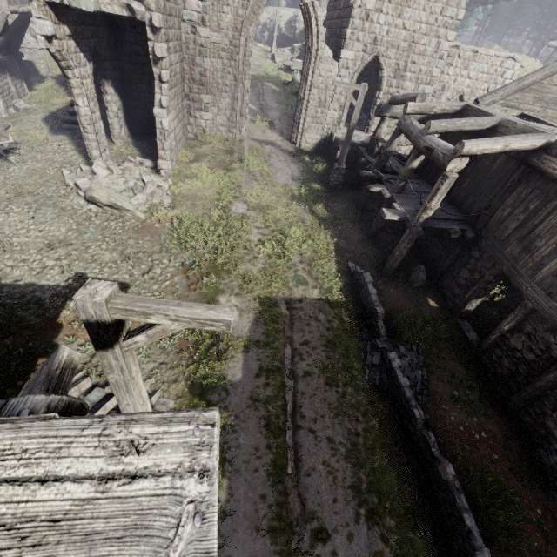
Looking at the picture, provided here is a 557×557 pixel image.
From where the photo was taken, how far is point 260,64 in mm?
32375

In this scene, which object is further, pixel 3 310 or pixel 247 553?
pixel 3 310

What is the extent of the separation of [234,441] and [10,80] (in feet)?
85.5

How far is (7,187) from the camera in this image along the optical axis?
37.3ft

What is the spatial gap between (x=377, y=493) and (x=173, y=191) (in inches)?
503

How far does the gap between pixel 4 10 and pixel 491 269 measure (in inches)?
1017

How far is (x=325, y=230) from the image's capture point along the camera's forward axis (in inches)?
492

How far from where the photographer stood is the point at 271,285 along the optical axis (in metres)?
9.51

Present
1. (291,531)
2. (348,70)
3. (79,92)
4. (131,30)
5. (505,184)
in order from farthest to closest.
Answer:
(348,70) → (131,30) → (79,92) → (505,184) → (291,531)

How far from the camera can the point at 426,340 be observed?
8.90 m

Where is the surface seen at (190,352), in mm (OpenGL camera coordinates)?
(-2397, -2020, -7559)

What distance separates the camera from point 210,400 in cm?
671

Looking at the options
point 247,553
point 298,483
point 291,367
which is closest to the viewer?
point 247,553

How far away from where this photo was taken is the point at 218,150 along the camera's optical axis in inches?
640

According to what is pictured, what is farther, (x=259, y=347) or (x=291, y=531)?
(x=259, y=347)

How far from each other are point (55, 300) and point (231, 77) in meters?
14.6

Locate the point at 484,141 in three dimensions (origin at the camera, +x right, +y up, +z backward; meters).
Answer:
(5.59, 3.72, -7.57)

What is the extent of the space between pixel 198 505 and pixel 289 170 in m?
16.3

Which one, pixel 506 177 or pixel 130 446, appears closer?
pixel 130 446

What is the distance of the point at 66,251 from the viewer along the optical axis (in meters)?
9.38

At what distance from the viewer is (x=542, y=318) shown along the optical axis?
7.25 metres

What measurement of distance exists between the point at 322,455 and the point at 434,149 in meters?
9.34

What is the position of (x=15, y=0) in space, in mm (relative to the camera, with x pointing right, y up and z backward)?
(-14785, 15616, -15641)
